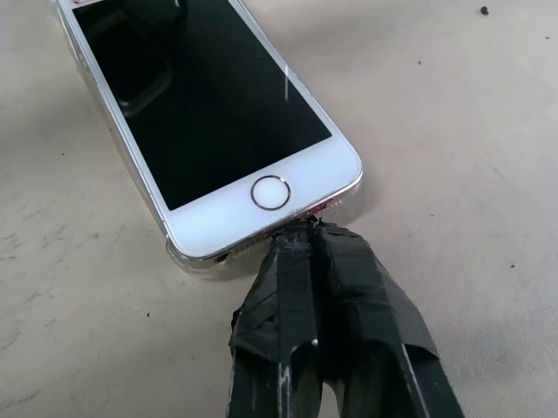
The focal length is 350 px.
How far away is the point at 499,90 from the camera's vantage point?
5.10 inches

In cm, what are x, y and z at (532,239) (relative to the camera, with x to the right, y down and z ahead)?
(8.1, 1.0, 10.6)

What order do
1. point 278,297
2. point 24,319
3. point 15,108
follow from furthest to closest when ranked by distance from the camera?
point 15,108 → point 24,319 → point 278,297

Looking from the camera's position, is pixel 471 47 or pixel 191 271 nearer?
pixel 191 271

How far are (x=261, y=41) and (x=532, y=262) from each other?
4.43 inches

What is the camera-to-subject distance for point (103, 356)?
0.090m

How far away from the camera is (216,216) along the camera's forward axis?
3.62 inches

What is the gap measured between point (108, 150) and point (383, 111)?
0.314ft

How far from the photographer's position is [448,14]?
145 mm

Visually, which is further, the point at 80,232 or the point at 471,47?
the point at 471,47

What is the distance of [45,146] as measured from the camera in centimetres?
11.3

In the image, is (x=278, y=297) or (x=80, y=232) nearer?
(x=278, y=297)

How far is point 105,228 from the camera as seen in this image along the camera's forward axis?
0.104 m

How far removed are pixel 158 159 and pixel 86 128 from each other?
0.037m

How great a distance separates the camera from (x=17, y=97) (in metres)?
0.120

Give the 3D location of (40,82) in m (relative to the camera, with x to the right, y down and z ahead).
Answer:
(-0.084, -0.046, 0.123)

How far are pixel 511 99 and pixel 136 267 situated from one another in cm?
14.5

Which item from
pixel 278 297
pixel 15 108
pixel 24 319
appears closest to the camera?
pixel 278 297

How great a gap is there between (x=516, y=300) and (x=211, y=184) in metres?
0.094

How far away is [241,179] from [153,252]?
0.034 metres

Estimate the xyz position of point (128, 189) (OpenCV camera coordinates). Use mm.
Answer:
(-46, -6, 109)

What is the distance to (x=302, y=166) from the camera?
0.100m

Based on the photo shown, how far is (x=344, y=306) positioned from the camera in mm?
61
